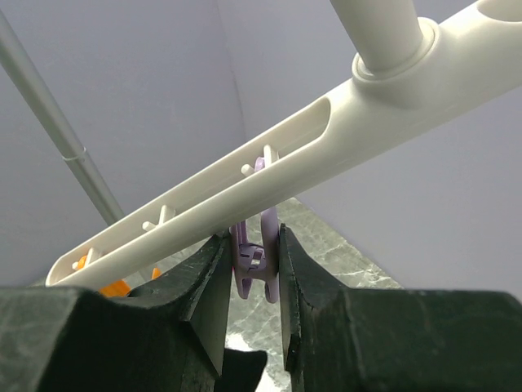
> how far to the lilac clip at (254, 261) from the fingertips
1.5cm
